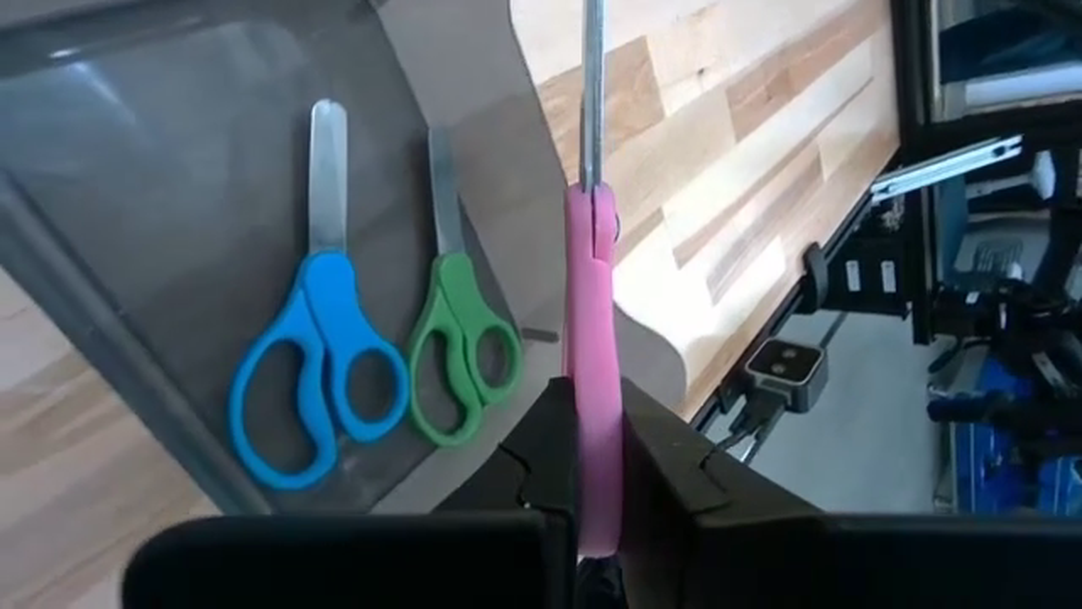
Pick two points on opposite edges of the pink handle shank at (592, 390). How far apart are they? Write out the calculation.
True size ≈ 6.4 cm
Opposite edges: (587, 195), (597, 555)
Size in pixels = √((597 − 587)² + (555 − 195)²) = 360 px
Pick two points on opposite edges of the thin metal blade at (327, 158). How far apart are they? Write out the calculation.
True size ≈ 4.9 cm
Opposite edges: (327, 100), (327, 247)
Size in pixels = 247 − 100 = 147 px
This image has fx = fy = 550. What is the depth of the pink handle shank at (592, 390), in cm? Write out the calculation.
Depth = focal length × true size ÷ size in pixels = 550 × 6.4 ÷ 360 = 9.8 cm
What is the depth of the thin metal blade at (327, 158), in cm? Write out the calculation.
Depth = focal length × true size ÷ size in pixels = 550 × 4.9 ÷ 147 = 18.3 cm
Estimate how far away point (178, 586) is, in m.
0.036
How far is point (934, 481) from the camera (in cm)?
472.5
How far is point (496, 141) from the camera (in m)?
0.239
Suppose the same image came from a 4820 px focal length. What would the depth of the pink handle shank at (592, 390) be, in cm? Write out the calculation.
Depth = focal length × true size ÷ size in pixels = 4820 × 6.4 ÷ 360 = 85.7 cm
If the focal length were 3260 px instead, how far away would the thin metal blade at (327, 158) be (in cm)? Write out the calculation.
Depth = focal length × true size ÷ size in pixels = 3260 × 4.9 ÷ 147 = 108.7 cm
